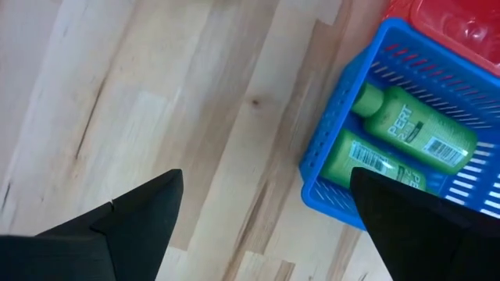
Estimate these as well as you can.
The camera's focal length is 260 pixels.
I'm aiming for the blue basket @ (x=343, y=148): left or right from here?
Answer: right
How far to go forward till I'm level with the blue basket @ (x=343, y=148)? (in m) A rough figure will do. Just the number.
Answer: 0.06
